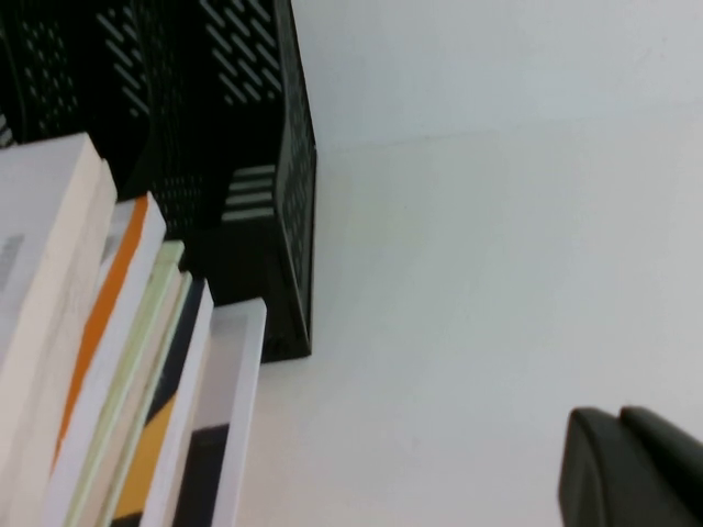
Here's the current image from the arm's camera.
Pixel x=403, y=406 appears at a camera distance of 14 inches.
Pixel x=101, y=307 sits 10 inches from the camera.
The depth of pixel x=32, y=280 is 8 inches.
Looking at pixel x=536, y=371 and pixel x=504, y=73, the camera sits closer to pixel x=536, y=371.
